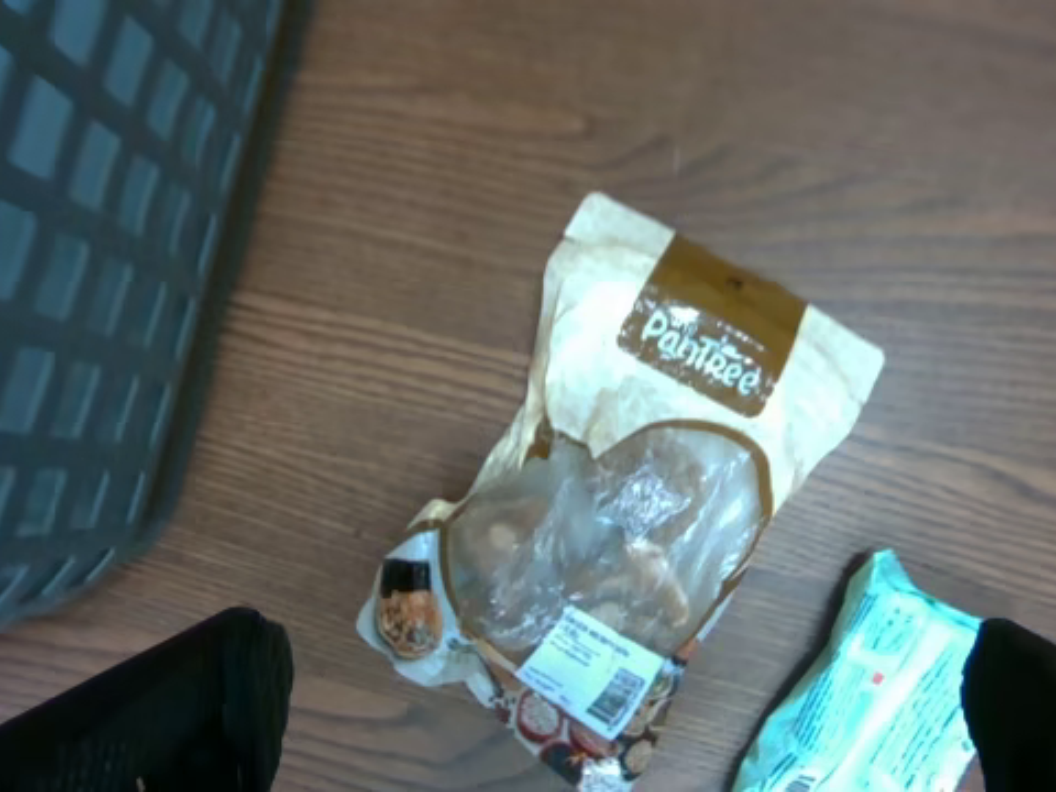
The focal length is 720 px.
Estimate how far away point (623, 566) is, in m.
0.29
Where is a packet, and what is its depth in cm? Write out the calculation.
Location: (557, 581)
Endpoints: (481, 702), (743, 272)
Size in pixels = √((743 − 481)² + (702 − 272)²) = 504 px
Physical size ≈ 21.1 cm
Depth = focal length × physical size ÷ size in pixels = 720 × 21.1 ÷ 504 = 30.1 cm
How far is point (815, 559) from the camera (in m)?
0.32
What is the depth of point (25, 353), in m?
0.20
